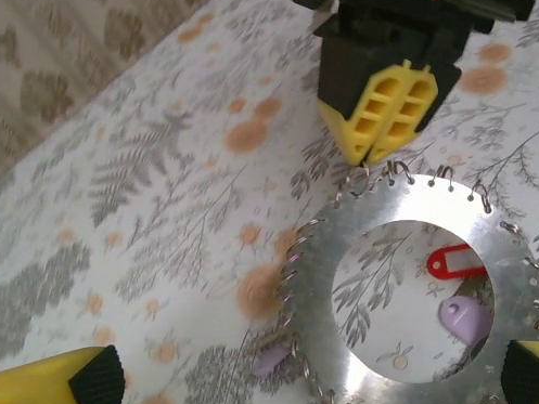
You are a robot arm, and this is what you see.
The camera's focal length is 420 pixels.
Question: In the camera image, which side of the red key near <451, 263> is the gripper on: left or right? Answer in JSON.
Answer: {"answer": "left"}

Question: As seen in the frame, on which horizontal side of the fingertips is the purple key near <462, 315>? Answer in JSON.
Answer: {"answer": "right"}

